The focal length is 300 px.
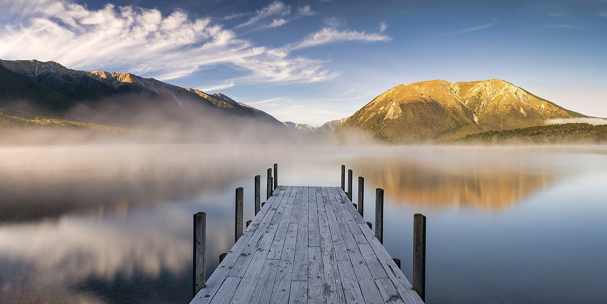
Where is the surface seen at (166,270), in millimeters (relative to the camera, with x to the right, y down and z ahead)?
(-3374, 2908, 7270)

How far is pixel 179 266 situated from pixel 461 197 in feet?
55.0

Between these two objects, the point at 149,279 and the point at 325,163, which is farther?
the point at 325,163

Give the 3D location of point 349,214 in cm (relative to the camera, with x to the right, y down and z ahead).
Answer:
(130, 176, 834)

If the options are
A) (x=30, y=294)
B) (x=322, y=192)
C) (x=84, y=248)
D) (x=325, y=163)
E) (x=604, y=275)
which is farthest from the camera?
(x=325, y=163)

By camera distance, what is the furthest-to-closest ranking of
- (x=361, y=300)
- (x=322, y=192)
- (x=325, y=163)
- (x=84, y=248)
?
(x=325, y=163) > (x=322, y=192) > (x=84, y=248) > (x=361, y=300)

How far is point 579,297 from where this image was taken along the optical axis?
6066 mm

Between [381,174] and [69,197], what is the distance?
26.1 metres

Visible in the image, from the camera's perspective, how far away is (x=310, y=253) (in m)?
5.23

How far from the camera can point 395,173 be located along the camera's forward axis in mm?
31797

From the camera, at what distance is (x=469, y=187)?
22.6 metres

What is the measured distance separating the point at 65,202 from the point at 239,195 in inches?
528

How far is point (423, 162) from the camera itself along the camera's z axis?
48.3 m

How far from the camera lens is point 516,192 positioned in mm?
21156

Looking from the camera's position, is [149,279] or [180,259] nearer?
[149,279]

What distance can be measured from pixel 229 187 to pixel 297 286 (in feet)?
59.1

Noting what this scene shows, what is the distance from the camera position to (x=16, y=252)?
8.11 meters

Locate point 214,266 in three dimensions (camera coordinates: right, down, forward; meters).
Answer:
(-2.31, 2.97, 7.69)

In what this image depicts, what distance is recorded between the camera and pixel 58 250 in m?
8.41

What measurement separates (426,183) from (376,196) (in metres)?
19.1

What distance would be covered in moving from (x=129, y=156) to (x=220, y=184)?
41218 mm

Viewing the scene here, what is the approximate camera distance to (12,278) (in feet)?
21.3

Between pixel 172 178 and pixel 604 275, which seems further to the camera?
pixel 172 178
